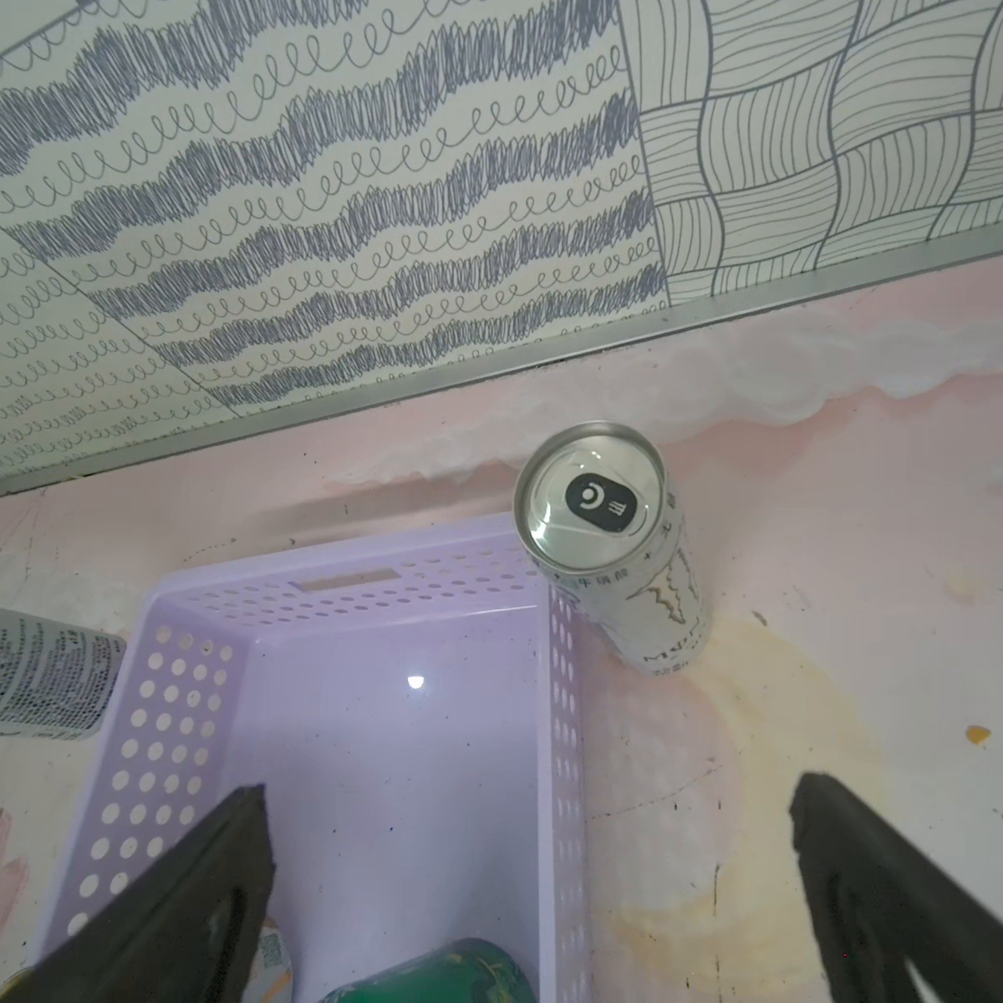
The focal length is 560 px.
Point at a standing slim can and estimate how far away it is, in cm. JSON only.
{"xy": [608, 537], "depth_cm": 18.2}
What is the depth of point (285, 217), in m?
0.365
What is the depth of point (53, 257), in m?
0.397
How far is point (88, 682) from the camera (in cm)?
31.1
